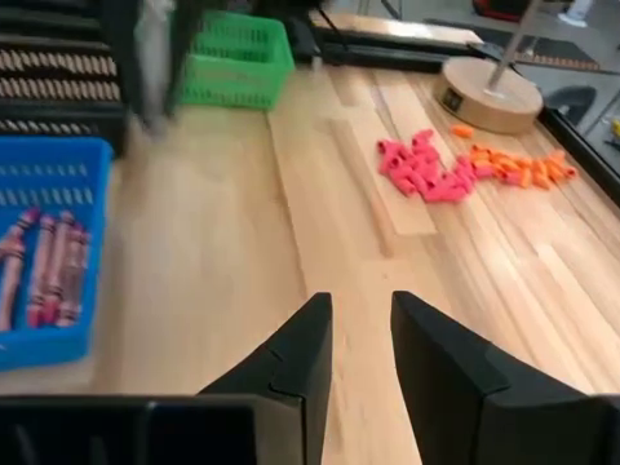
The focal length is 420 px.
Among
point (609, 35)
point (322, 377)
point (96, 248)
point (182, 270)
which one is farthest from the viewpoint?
point (609, 35)

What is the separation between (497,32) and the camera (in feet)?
10.577

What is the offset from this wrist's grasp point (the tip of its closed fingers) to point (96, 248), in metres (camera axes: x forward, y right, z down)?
(0.132, -0.135, -0.010)

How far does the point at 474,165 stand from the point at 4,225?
0.431 m

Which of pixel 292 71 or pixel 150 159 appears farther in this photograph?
pixel 292 71

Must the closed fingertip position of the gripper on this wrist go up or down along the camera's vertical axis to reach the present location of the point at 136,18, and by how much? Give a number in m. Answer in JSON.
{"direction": "up", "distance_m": 0.105}

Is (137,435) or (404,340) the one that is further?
(404,340)

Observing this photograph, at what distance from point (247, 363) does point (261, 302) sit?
0.775ft

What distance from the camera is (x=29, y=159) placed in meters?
0.294

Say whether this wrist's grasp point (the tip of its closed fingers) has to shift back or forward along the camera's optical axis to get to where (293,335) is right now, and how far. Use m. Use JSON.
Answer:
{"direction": "back", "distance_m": 0.031}

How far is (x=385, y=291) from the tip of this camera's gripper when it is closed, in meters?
0.224

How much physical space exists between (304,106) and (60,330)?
1.178 ft

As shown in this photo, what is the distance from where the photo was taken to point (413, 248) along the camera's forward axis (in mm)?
362

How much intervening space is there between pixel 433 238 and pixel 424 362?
30.9 centimetres

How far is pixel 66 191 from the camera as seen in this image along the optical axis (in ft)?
1.030

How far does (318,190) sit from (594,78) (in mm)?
3525

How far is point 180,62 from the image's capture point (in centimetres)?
18.4

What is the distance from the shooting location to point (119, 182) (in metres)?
0.354

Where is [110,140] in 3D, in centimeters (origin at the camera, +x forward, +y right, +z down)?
(35.0, -16.3, -7.6)

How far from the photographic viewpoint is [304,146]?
1.424ft

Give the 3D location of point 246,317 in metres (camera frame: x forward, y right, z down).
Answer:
(0.291, -0.044, 0.058)

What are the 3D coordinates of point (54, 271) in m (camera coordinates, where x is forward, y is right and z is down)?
(0.278, -0.166, 0.026)

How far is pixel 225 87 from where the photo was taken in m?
0.434

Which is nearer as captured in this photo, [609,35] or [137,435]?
[137,435]

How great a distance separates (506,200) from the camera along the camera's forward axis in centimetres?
43.5

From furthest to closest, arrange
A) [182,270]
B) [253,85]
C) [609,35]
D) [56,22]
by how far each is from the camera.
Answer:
[609,35], [56,22], [253,85], [182,270]

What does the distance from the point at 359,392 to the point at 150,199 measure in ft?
0.729
